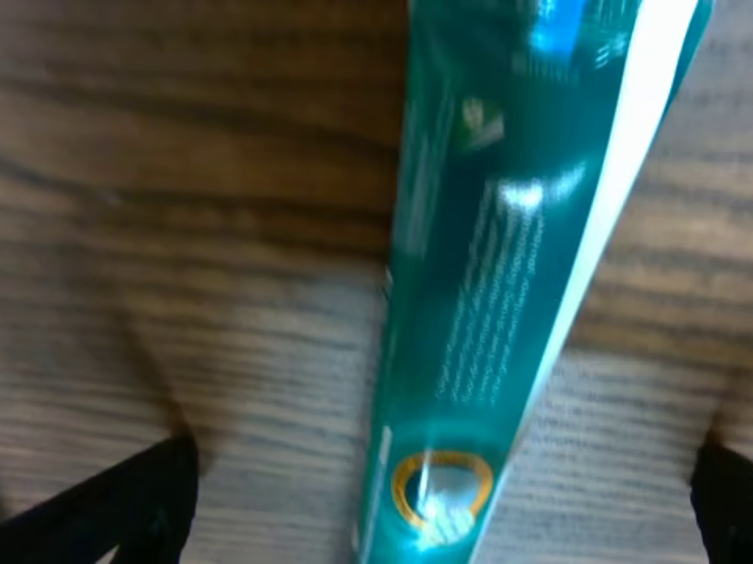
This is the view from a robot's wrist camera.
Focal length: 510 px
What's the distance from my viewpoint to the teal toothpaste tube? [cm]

Its depth is about 5.6cm.

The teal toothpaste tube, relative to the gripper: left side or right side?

I'm going with right.

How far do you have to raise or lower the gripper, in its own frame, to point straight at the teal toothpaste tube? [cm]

Go 6.8cm up.

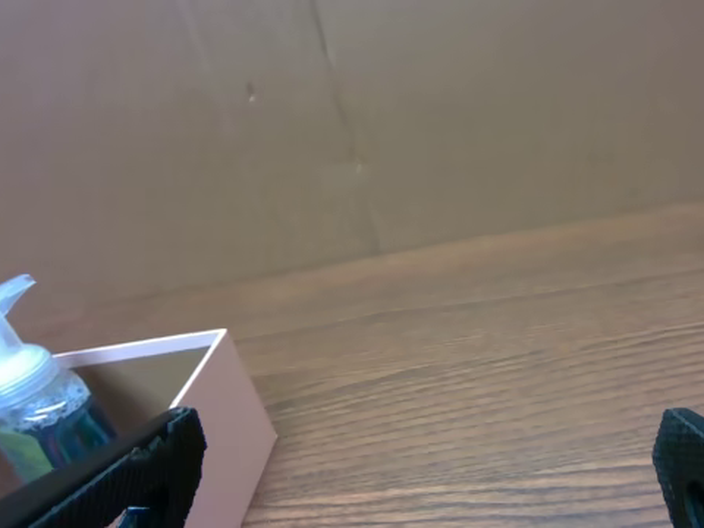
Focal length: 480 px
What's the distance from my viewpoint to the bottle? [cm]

Its depth is about 28.5cm.

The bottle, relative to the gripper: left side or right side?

I'm going with left.

